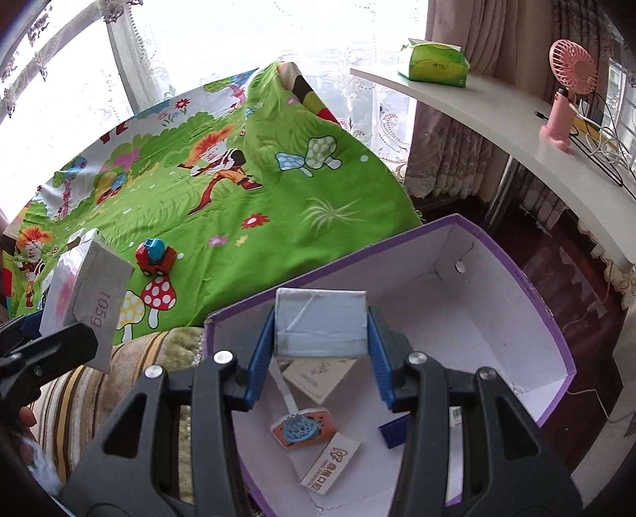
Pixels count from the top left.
In camera coordinates, the open purple bin seen at 520,274 has a depth of nineteen centimetres.
In camera coordinates, pixel 250,430 has a depth of seventeen centimetres.
In camera coordinates, pixel 466,401 has a depth of six centimetres.
In camera coordinates, the small grey box seen at 320,323 has a depth of eleven centimetres.
In camera coordinates, pixel 355,343 has a depth of ten centimetres.
In camera coordinates, pixel 143,244 has a depth of twenty-four centimetres.
